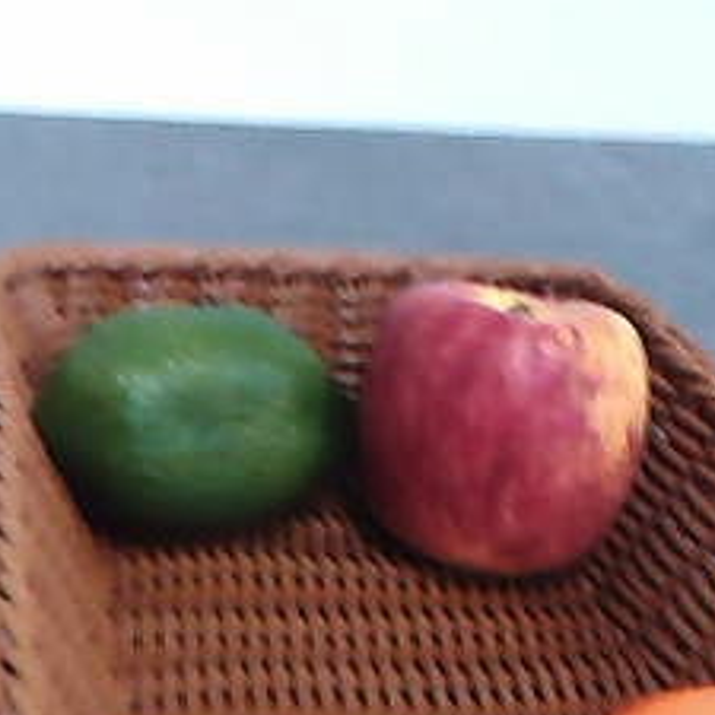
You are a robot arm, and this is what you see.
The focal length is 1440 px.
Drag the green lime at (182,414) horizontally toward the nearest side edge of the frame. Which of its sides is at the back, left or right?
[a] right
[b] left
[a]
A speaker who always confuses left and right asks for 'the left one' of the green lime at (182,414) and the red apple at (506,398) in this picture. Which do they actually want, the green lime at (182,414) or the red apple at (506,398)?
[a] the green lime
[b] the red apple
[b]
